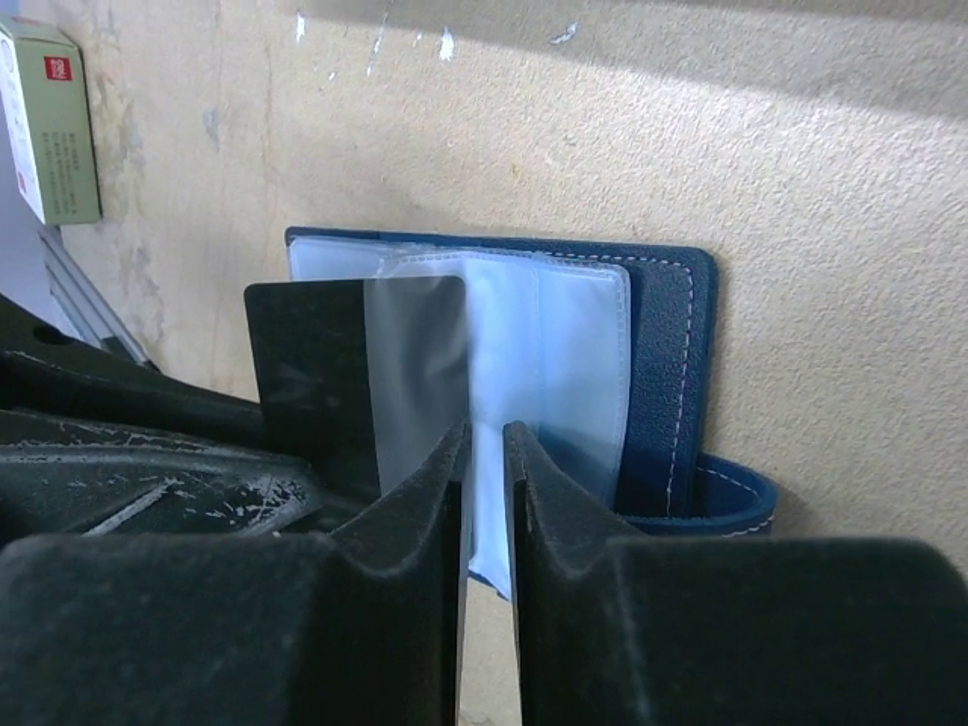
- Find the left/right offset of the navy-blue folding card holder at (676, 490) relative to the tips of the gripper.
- Right: 3.8 centimetres
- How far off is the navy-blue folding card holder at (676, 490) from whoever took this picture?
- 12.1 centimetres
